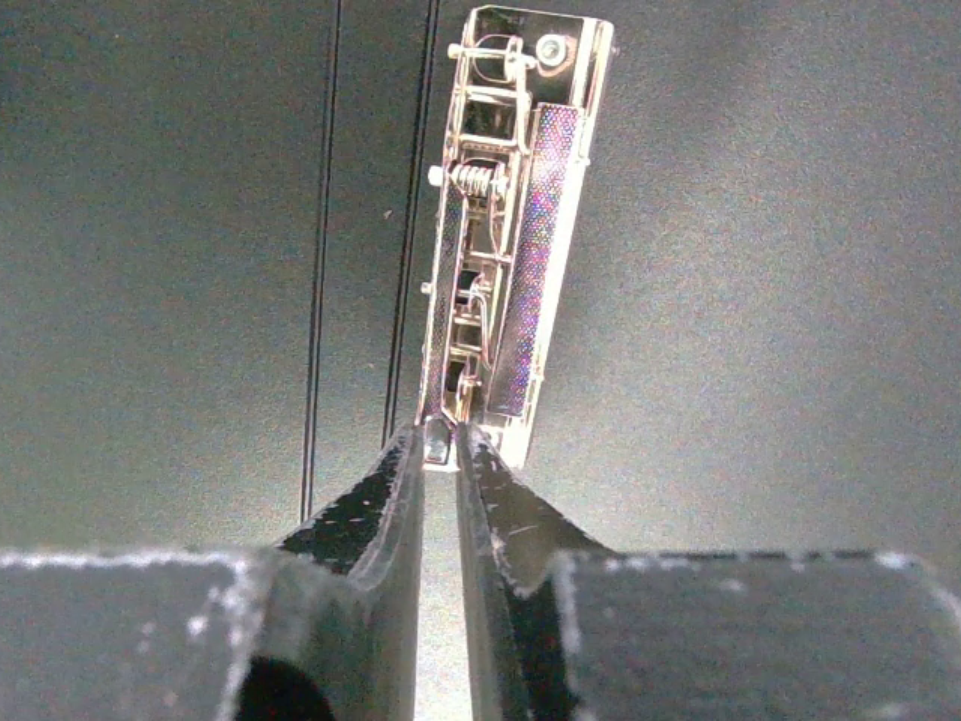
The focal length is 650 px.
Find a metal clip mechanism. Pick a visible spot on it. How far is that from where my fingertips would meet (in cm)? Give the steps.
Where the fingertips would meet: at (440, 438), depth ~ 14.9 cm
Metal clip mechanism: at (532, 56), depth ~ 12.9 cm
Forward = object depth - fingertip depth = 12.9 - 14.9 = -2.0 cm
Right of the fingertips ~ 1.9 cm
Down from the fingertips ~ -7.9 cm
Straight-line distance = sqrt(forward**2 + right**2 + down**2) = sqrt((-2.0)**2 + 1.9**2 + (-7.9)**2) = 8.4 cm
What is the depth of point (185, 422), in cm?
16.9
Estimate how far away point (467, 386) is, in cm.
15.5
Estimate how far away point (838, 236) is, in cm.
13.8
